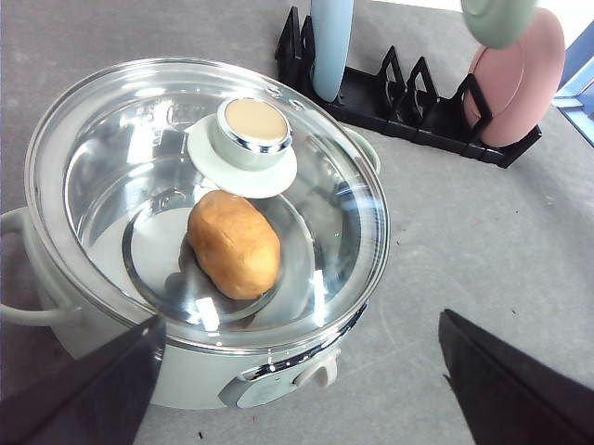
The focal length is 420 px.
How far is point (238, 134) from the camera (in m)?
0.240
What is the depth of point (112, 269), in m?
0.322
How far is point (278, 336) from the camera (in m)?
0.250
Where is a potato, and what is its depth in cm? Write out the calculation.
Pixel: (234, 241)
Endpoints: (200, 200), (268, 288)
Apparent span = √((268 - 200)² + (288 - 200)²) = 111 px
Real span ≈ 8.6 cm
Depth = focal length · real span / apparent span = 420 · 8.6 / 111 = 32.5 cm
